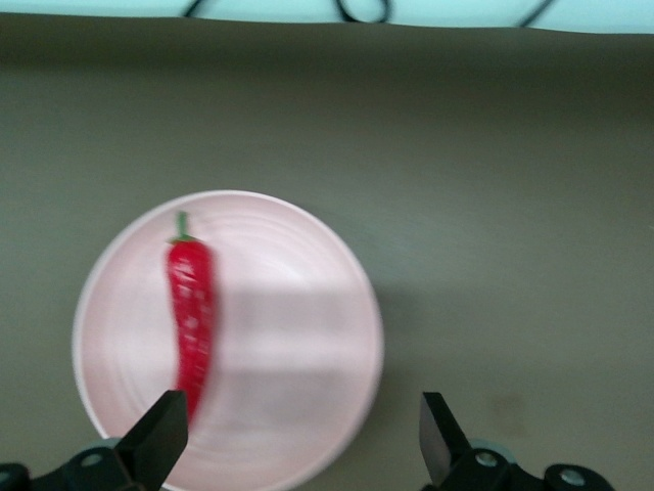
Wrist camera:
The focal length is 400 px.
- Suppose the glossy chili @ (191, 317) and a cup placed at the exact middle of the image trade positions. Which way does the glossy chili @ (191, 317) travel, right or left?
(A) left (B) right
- B
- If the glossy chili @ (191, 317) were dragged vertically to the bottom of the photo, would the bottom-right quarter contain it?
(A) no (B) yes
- A
